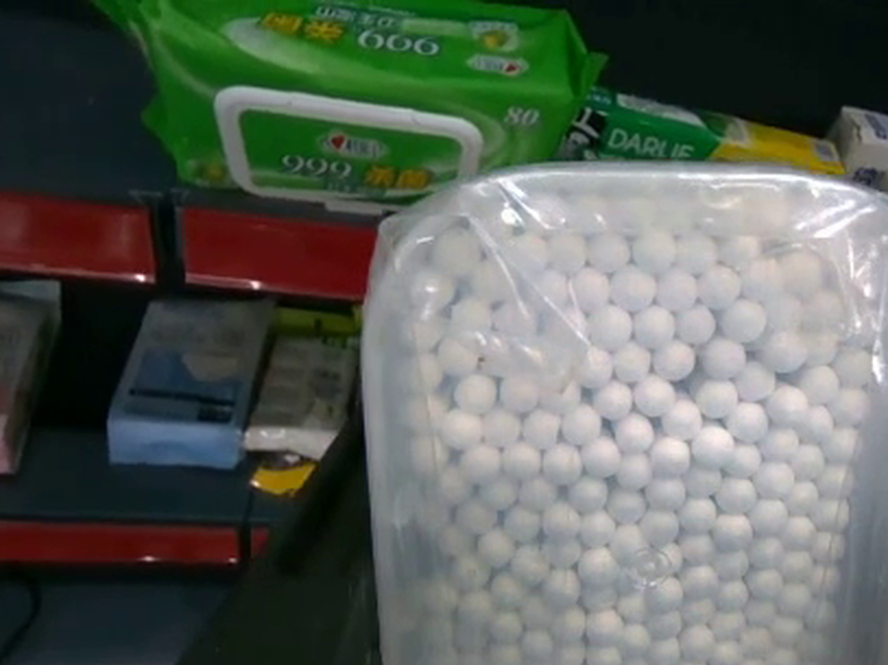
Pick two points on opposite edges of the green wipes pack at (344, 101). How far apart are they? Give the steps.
Actual size ≈ 18.5 cm
Opposite edges: (156, 101), (581, 101)
Apparent size = 581 - 156 = 425 px
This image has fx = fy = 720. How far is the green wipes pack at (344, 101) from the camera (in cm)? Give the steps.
Distance from the camera = focal length × actual size / apparent size = 720 × 18.5 / 425 = 31.3 cm
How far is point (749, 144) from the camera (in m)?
0.432
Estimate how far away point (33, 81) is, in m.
0.390
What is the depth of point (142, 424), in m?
0.672
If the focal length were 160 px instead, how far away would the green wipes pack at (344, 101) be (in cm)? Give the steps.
Distance from the camera = focal length × actual size / apparent size = 160 × 18.5 / 425 = 7.0 cm
